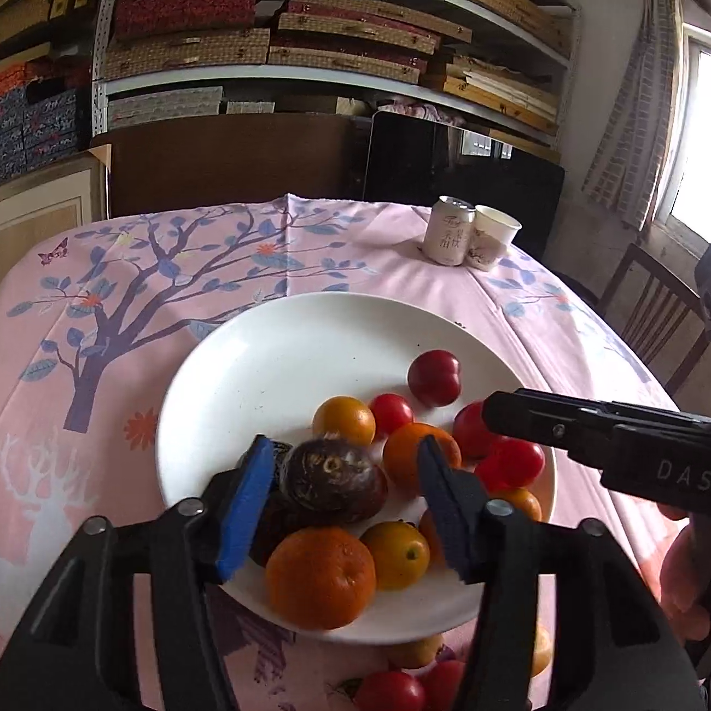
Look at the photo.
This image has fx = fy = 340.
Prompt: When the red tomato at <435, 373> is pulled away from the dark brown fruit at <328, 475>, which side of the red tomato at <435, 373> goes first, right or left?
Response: Right

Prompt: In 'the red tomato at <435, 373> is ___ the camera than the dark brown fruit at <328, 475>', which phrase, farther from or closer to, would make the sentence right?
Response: Farther from

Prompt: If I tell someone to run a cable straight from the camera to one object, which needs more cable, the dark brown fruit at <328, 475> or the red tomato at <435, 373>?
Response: The red tomato

